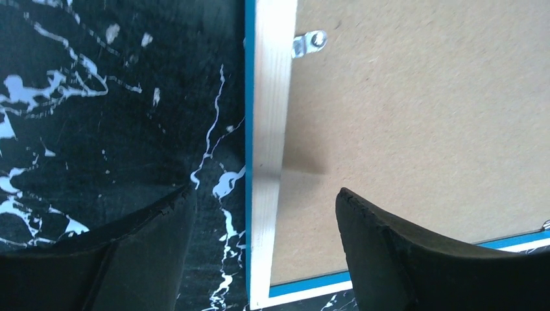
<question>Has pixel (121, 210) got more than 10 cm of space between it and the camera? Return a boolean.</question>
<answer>True</answer>
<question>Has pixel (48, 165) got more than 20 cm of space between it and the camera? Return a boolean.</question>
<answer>False</answer>
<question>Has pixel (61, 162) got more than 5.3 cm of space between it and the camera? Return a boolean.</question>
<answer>True</answer>
